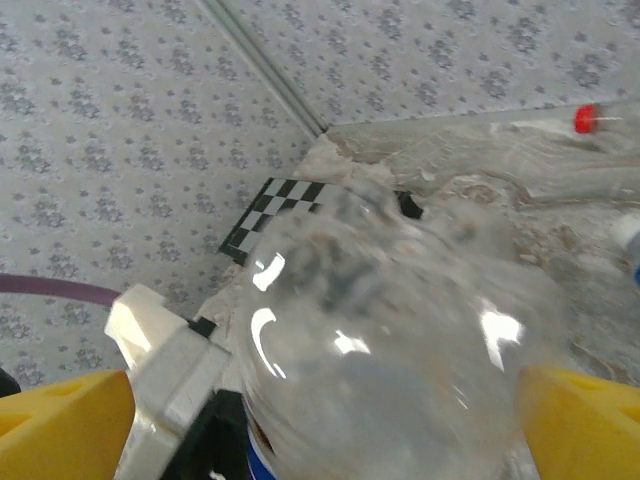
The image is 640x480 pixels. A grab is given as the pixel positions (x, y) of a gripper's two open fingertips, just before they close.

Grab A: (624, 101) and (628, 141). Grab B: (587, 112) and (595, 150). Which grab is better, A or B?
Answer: B

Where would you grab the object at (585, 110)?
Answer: [[569, 153], [606, 107]]

